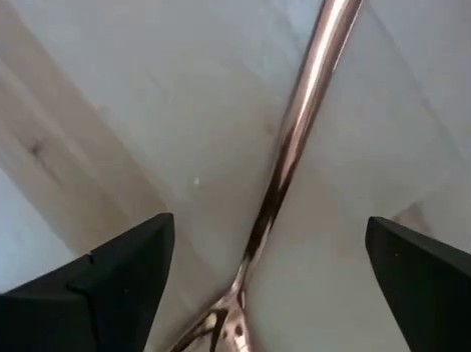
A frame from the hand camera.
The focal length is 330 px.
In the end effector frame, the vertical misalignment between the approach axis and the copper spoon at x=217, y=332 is 45 mm down.
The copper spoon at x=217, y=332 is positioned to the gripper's left.
